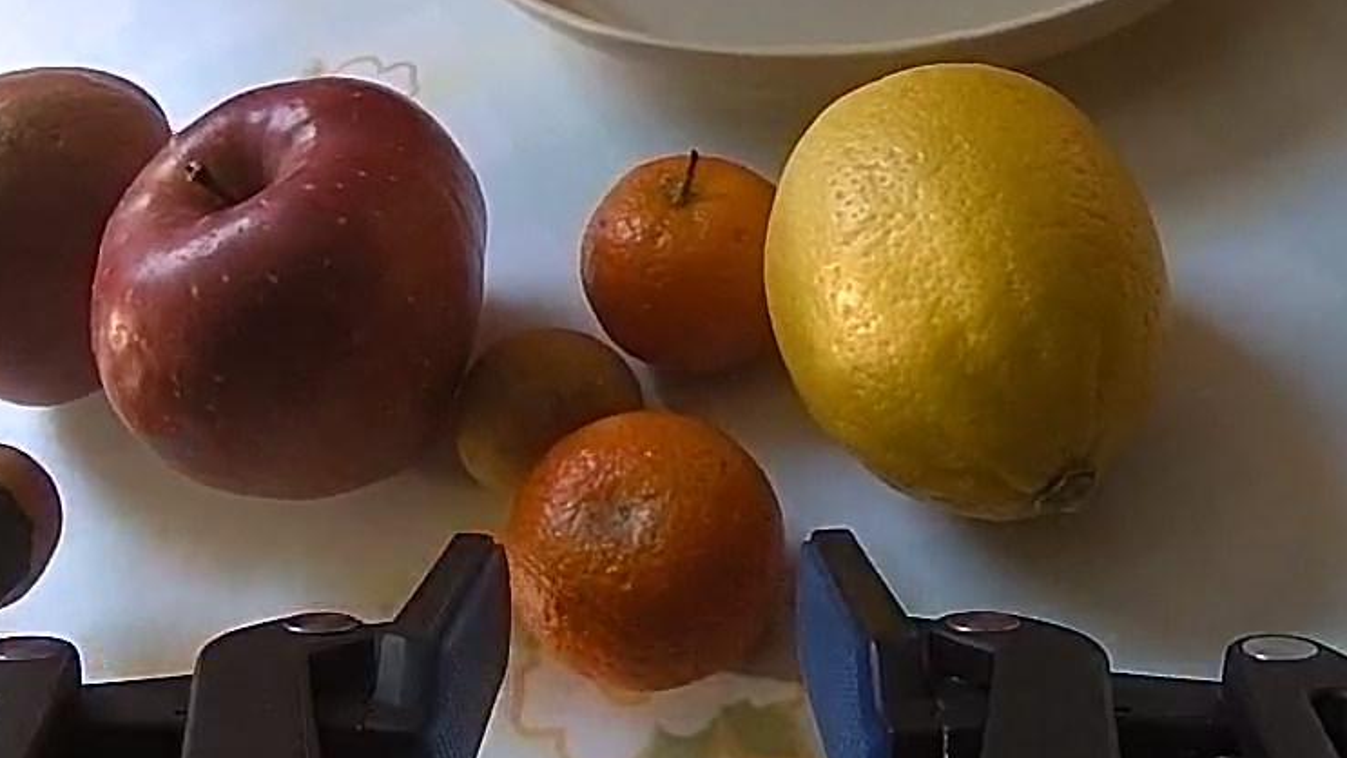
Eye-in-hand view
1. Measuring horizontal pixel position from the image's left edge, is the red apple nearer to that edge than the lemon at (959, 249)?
yes
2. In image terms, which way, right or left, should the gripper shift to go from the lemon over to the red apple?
left
